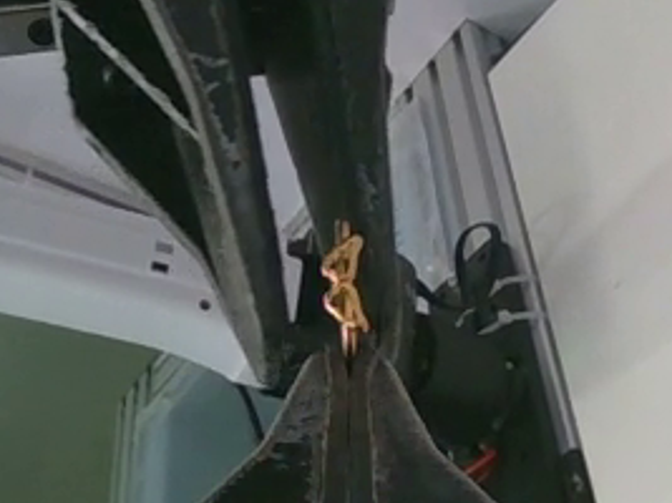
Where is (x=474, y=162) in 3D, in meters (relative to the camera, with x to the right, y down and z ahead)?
(0.092, -0.059, 0.715)

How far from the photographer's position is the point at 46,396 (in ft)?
4.333

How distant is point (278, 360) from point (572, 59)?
0.555 meters

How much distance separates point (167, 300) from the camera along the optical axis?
0.500 meters

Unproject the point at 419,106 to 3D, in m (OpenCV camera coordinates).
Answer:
(0.063, -0.108, 0.812)

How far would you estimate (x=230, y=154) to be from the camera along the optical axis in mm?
154

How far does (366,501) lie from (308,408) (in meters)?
0.027

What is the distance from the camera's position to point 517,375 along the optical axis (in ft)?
1.928

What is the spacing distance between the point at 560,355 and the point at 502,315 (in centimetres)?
5.1

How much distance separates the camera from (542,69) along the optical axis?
2.282 ft

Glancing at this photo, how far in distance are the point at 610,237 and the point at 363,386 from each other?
1.559ft

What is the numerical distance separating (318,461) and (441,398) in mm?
465

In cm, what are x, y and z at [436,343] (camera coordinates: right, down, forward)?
(5.3, 4.8, 56.9)

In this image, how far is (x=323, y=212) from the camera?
0.161m

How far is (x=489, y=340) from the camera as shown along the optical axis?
60.6cm

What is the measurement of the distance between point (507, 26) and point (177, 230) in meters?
0.659

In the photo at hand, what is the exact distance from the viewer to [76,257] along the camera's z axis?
493 mm

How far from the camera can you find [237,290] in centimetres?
16.0
